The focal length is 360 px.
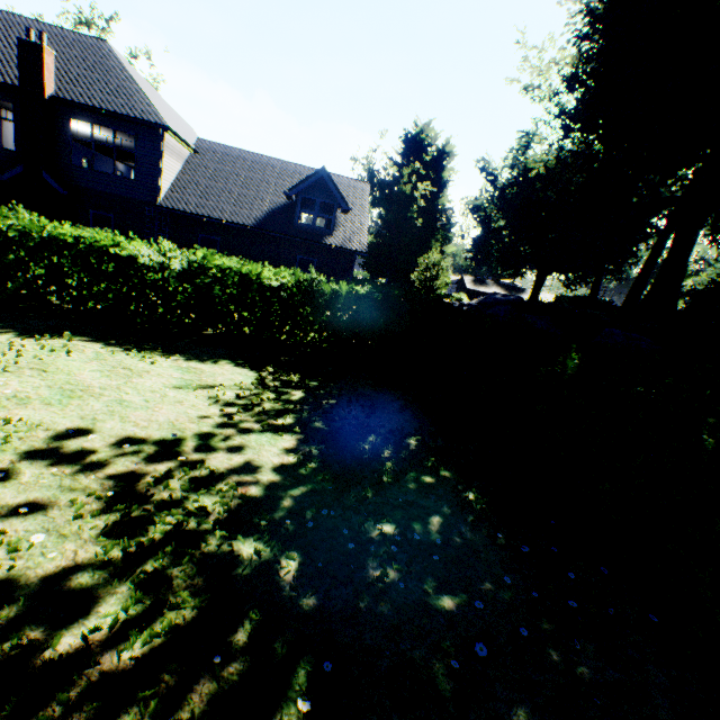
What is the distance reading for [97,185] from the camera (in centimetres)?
1714

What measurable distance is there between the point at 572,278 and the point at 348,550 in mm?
73687

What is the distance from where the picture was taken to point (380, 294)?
34.0 feet

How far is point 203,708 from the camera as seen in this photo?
2.39m

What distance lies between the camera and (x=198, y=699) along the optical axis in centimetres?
243

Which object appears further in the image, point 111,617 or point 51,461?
point 51,461

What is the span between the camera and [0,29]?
57.9 ft

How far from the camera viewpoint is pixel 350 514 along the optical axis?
4.52 metres

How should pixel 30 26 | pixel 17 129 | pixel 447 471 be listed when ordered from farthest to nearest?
1. pixel 30 26
2. pixel 17 129
3. pixel 447 471

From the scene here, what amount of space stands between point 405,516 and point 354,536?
0.84m

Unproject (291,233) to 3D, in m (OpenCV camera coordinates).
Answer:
(-3.54, -6.58, 18.72)

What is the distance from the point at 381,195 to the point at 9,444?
161 ft

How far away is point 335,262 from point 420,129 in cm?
4169

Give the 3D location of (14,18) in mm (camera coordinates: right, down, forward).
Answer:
(-17837, -17605, 18562)

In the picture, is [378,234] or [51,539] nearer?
[51,539]

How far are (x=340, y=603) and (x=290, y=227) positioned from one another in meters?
18.5

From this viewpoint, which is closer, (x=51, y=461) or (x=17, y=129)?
(x=51, y=461)

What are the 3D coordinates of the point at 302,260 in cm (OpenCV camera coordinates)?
(-314, -540, 1953)

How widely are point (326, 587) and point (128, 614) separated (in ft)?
5.27

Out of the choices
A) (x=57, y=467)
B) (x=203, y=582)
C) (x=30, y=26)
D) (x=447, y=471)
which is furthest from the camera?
(x=30, y=26)

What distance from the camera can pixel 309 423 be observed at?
667 centimetres

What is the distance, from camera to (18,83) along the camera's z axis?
15625 millimetres

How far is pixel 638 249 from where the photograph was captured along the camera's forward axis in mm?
51438
